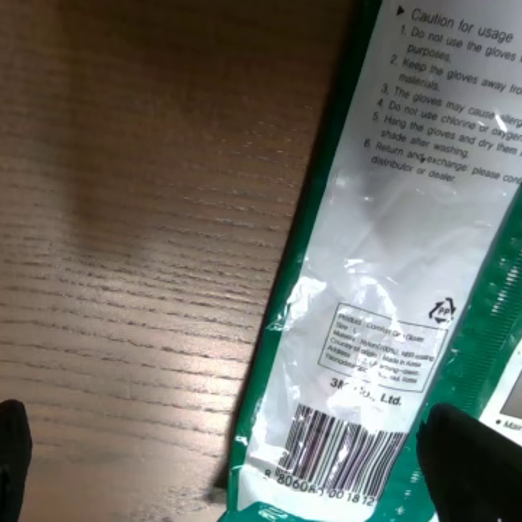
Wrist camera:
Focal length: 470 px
Operator: Could you tell me how far to the left or right the barcode is from the fingers, in meters?
Robot: right 0.039 metres
Operator: What advance is still needed to bring the fingertips level with the barcode, in meters?
Robot: 0.038 metres
Operator: In the wrist cam view, is the barcode up or down from where the gripper points, and by how much, in meters?
Robot: down 0.051 metres
